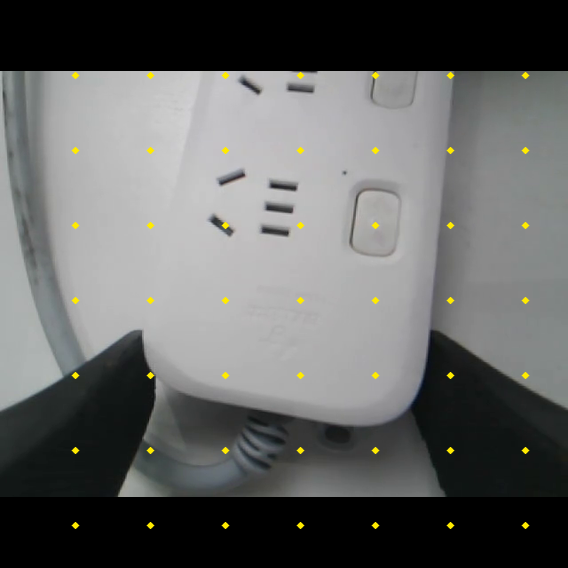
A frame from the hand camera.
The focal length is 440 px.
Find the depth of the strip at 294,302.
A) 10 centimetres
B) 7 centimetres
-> A
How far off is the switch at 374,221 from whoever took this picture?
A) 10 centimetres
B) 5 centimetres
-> A
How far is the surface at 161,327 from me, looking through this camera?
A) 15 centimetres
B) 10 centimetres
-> B
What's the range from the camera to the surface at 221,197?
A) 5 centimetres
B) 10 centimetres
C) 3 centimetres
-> B
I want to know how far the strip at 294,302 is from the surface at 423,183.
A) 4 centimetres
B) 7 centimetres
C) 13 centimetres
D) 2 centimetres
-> A
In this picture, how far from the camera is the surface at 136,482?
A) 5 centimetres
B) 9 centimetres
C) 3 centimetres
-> B
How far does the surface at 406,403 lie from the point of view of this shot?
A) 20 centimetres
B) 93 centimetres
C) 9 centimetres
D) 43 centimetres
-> C
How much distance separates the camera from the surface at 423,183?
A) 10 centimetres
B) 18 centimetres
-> A
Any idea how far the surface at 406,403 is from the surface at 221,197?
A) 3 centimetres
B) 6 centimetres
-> B
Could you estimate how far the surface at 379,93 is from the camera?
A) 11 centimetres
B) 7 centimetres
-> A
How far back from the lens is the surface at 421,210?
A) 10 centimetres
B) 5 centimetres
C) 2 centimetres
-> A
